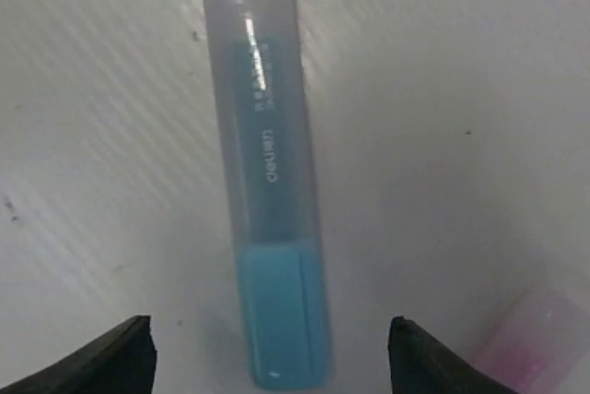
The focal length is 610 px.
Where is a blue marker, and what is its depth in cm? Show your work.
Position in the image: (250, 2)
Edges: (227, 182), (312, 173)
Size in pixels = √((312 - 227)² + (182 - 173)²) = 85 px
True size ≈ 2.4 cm
Depth = focal length × true size / size in pixels = 610 × 2.4 / 85 = 17.2 cm
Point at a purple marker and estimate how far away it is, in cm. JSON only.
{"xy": [535, 346], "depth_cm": 18.0}
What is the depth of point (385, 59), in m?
0.166
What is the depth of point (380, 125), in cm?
17.1
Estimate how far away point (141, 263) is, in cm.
18.3
